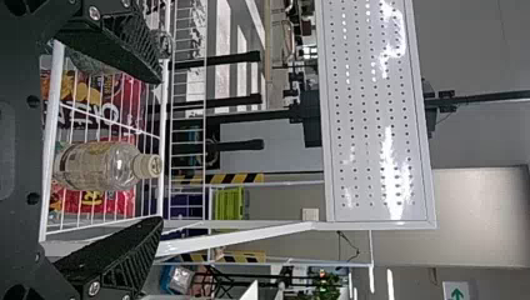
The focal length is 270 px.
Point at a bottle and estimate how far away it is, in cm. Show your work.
Location: (103, 166)
Edges: (54, 166), (161, 166)
Size in the image = 161 - 54 = 107 px
Real size ≈ 12.9 cm
Distance from the camera = focal length · real size / size in the image = 270 · 12.9 / 107 = 32.6 cm
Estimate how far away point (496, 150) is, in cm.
224.8
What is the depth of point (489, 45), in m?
2.492
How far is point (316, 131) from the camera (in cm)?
152.7
